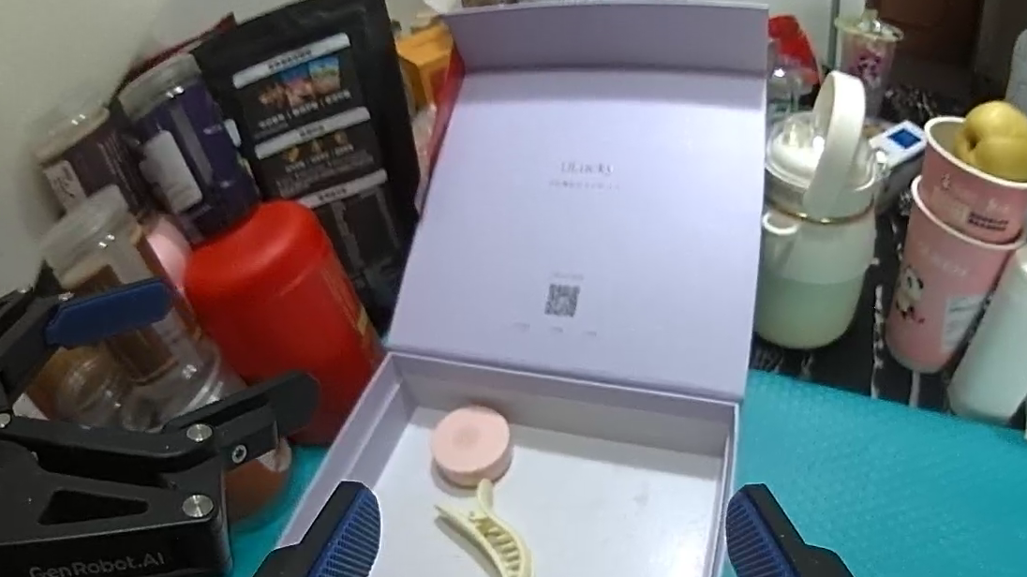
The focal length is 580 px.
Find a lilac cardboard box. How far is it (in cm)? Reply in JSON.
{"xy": [583, 263], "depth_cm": 34.0}
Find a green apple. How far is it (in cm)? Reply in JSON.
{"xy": [999, 140], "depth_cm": 23.8}
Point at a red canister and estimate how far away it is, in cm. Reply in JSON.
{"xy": [271, 292], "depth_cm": 30.4}
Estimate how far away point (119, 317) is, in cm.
17.4
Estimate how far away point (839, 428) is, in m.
0.34
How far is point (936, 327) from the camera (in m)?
0.33
